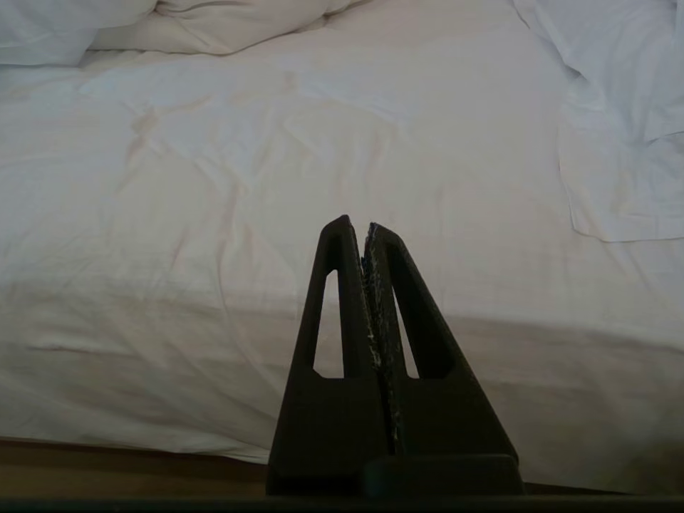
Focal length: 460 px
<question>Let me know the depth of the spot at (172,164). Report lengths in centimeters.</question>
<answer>45.3 centimeters</answer>
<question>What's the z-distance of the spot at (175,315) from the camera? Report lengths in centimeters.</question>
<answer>37.2 centimeters</answer>
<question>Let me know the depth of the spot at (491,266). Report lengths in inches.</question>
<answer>14.1 inches</answer>
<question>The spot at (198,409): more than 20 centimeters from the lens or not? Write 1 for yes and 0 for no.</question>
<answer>1</answer>
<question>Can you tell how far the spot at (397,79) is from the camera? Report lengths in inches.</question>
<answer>23.2 inches</answer>
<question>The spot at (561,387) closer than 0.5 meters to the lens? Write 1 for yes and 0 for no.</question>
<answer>1</answer>
